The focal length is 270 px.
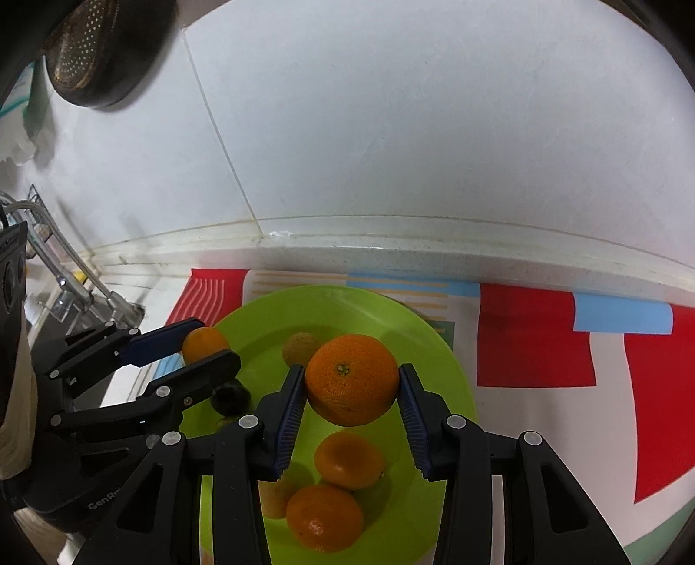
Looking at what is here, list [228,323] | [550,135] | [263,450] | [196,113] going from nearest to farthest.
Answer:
[263,450] → [550,135] → [196,113] → [228,323]

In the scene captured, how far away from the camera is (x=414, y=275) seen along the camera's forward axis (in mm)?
200

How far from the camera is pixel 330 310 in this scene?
7.70 inches

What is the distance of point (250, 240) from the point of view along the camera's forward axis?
0.230 m

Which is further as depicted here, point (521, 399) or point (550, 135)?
point (521, 399)

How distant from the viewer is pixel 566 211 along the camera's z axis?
5.32 inches

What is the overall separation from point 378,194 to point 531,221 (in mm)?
112

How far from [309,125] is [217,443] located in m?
0.171

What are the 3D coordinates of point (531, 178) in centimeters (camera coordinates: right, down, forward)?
(11.4, -7.7, 13.0)

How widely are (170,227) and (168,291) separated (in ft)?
0.280

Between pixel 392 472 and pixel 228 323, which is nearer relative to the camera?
pixel 392 472

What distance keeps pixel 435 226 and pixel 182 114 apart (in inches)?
8.46

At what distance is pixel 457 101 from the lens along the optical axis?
10.9cm

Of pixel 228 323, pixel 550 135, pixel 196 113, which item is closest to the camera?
pixel 550 135

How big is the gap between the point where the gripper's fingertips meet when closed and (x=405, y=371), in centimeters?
3.4

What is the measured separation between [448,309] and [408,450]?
0.102 m

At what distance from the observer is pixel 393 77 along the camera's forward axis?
107mm

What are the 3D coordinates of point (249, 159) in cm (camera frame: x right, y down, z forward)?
(-7.6, -10.3, 16.8)

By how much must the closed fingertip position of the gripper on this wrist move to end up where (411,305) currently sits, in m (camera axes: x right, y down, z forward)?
(0.042, -0.032, 0.063)

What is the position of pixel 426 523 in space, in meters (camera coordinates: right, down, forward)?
(0.039, 0.115, 0.097)

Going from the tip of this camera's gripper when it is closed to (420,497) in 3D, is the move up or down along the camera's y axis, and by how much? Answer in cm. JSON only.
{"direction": "down", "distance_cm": 6.9}

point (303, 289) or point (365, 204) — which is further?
point (303, 289)

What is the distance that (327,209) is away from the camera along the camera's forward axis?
194 millimetres

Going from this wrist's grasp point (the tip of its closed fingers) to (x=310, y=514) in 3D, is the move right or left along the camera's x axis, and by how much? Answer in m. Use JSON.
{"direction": "left", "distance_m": 0.020}

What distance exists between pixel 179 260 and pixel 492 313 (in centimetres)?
32.9

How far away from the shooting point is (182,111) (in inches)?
5.34

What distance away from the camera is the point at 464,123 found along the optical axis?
0.118 m
